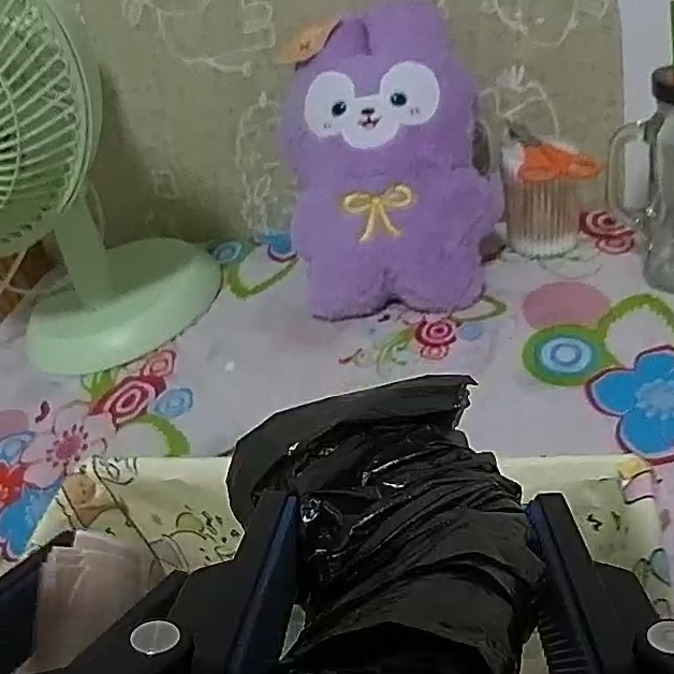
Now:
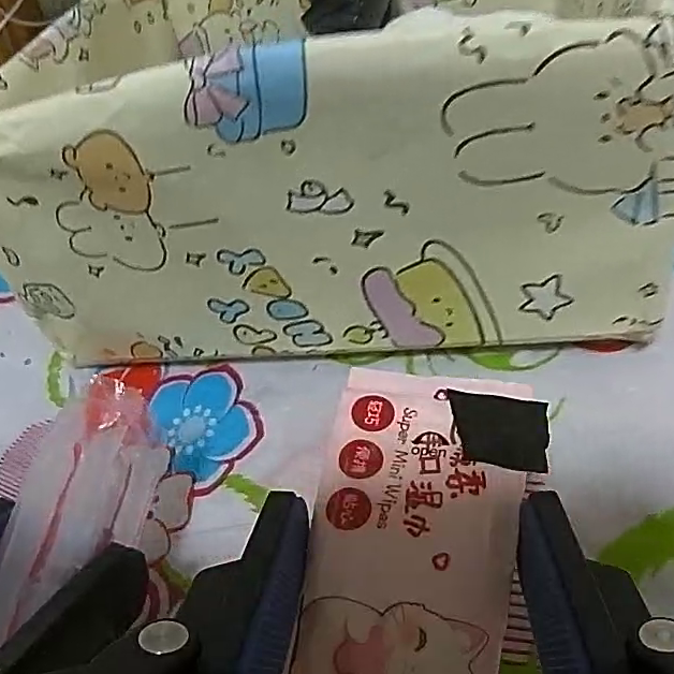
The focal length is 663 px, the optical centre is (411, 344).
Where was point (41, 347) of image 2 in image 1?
out of view
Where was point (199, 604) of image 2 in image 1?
on the gripper
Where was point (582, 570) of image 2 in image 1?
on the gripper
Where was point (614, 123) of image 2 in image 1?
out of view
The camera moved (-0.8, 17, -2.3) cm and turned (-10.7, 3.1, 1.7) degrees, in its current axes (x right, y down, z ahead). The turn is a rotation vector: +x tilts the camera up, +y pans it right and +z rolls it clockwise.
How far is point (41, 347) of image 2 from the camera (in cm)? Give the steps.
Same point in image 1: out of view, so can't triangulate
Estimated depth ≈ 22.1 cm
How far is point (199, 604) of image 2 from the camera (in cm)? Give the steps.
Same point in image 1: it moves with the camera, so can't triangulate
Estimated depth ≈ 8.4 cm
